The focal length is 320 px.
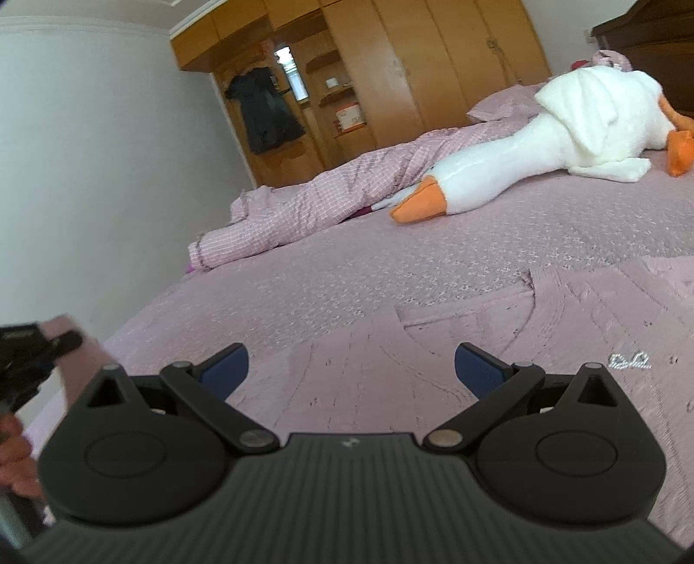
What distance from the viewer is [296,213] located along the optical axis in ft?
2.953

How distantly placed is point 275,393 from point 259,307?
0.257 meters

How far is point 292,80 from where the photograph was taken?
2804mm

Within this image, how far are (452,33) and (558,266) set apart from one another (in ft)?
8.398

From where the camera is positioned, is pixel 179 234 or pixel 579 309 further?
pixel 179 234

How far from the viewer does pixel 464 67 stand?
209.8 centimetres

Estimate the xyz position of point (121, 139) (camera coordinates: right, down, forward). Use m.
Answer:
(-1.733, -0.982, 1.828)

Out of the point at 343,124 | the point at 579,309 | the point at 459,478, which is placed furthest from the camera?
the point at 343,124

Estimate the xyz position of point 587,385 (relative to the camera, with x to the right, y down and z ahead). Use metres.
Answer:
(0.066, 0.032, 0.069)

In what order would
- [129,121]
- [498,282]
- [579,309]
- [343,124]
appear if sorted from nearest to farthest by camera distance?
[579,309] → [498,282] → [129,121] → [343,124]

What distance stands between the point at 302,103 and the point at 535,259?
10.125ft

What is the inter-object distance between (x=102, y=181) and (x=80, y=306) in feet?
2.814

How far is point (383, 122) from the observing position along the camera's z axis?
2.433 metres

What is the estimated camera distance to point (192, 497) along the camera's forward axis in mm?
38

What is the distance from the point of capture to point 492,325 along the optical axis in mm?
301

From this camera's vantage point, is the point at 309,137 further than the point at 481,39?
Yes

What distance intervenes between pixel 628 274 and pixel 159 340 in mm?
787

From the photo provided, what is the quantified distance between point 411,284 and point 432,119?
91.58 inches

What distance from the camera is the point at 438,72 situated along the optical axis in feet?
7.086

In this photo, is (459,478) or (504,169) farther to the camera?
(504,169)

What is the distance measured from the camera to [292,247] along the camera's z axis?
2.760ft

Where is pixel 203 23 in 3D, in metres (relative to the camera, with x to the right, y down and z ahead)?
(-1.464, -2.428, 2.232)

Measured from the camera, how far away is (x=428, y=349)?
306 mm
